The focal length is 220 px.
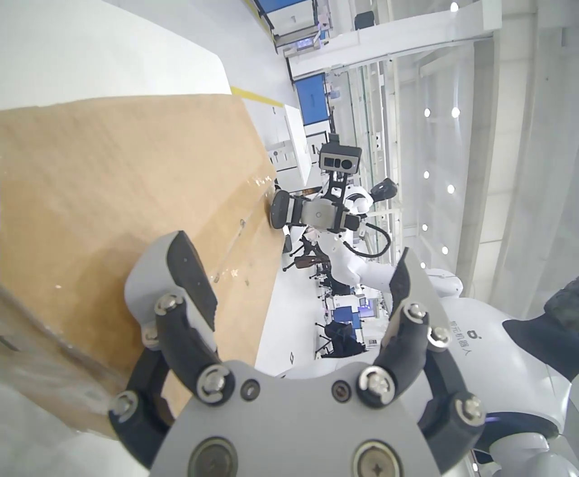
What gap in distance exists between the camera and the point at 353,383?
60 mm

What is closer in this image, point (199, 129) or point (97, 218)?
point (97, 218)

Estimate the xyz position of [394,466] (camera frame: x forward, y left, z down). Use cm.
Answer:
(4.4, -2.2, 5.1)

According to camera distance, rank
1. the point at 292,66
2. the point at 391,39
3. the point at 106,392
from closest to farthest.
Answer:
the point at 106,392
the point at 391,39
the point at 292,66

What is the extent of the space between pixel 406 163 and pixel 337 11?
4010mm

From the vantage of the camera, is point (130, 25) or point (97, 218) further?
point (130, 25)

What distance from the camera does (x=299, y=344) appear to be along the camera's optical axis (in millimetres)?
3383

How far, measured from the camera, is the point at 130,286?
80 mm

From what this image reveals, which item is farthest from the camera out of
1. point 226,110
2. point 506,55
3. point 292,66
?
point 292,66

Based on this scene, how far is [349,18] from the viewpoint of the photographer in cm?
453.3

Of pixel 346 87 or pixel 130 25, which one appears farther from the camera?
pixel 346 87

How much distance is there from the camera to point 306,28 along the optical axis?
4.443 meters

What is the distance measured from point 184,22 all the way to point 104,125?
7.584 ft

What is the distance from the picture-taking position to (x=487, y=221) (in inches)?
183.56

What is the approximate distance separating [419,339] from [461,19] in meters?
5.902

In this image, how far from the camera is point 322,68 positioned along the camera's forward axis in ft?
16.500

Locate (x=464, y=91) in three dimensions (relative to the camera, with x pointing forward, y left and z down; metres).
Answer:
(4.215, -3.509, -3.060)

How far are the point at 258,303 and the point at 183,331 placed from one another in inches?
6.71

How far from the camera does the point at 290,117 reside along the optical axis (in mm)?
1607

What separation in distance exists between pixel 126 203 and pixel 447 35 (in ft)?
19.541

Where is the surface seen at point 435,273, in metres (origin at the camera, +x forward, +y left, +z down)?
(0.632, -0.414, 0.103)

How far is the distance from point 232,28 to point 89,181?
11.540 ft

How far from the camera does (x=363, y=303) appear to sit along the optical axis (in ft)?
17.489
